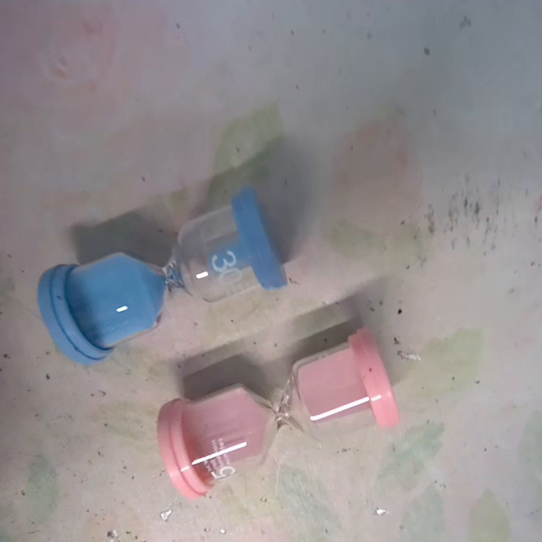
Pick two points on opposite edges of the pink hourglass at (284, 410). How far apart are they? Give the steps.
Real size ≈ 10.4 cm
Opposite edges: (162, 455), (387, 374)
Size in the image = √((387 - 162)² + (455 - 374)²) = 239 px
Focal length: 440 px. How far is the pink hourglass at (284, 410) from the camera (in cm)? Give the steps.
Distance = focal length × real size / size in the image = 440 × 10.4 / 239 = 19.1 cm
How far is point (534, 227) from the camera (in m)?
0.217
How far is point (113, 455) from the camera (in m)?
0.236
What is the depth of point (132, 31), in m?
0.212
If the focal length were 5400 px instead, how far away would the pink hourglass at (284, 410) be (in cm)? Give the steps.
Distance = focal length × real size / size in the image = 5400 × 10.4 / 239 = 235.0 cm
